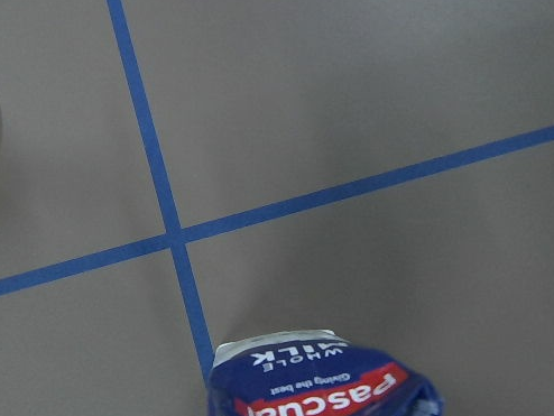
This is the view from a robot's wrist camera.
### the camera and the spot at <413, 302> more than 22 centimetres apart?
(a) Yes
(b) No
(a) Yes

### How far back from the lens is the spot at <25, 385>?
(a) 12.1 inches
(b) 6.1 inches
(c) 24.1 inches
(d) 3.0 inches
(a) 12.1 inches

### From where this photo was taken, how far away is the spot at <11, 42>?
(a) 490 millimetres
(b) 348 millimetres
(b) 348 millimetres

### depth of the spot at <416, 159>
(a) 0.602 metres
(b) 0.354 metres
(b) 0.354 metres

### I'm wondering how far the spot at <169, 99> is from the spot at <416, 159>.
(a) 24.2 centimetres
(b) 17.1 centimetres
(b) 17.1 centimetres

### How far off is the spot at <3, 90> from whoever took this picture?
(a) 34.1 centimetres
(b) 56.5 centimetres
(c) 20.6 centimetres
(a) 34.1 centimetres

